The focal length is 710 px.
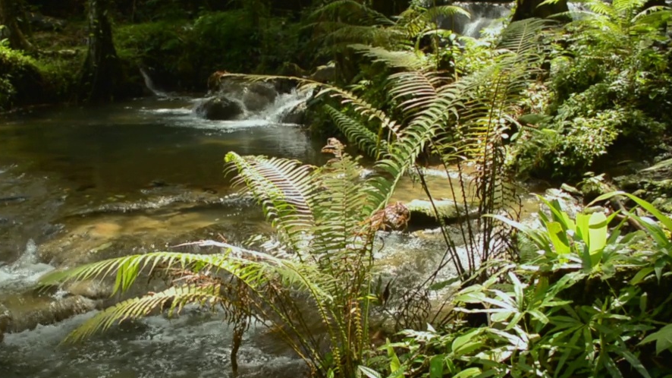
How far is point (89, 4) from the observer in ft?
48.6

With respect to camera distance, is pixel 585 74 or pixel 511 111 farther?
pixel 585 74

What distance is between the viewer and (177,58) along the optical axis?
60.0 ft

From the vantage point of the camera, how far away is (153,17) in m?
21.4

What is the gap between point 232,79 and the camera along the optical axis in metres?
15.3

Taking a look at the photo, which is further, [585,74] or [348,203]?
[585,74]

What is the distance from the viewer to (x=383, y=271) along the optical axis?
526cm

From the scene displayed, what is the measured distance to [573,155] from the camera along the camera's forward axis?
6.91m

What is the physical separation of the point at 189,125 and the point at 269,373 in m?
9.21

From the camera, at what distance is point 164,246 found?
18.6 ft

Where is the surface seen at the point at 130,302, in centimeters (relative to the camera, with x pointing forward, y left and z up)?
(283, 83, -46)

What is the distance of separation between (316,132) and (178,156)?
2.45m

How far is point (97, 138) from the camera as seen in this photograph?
36.4 feet

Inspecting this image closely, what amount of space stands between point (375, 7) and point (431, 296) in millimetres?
7553

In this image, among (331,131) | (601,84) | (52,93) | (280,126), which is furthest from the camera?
(52,93)

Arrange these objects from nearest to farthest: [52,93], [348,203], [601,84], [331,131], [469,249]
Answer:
[348,203] < [469,249] < [601,84] < [331,131] < [52,93]

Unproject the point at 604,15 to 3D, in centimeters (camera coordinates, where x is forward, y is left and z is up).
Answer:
(777, -281, 182)

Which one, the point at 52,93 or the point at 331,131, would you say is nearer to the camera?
the point at 331,131

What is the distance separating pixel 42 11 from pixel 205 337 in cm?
2160

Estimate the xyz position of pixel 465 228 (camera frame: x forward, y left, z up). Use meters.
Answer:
(6.23, -1.11, -0.34)

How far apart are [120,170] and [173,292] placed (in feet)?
19.9

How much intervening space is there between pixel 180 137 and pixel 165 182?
3389mm

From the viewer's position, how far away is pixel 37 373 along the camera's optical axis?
403 centimetres
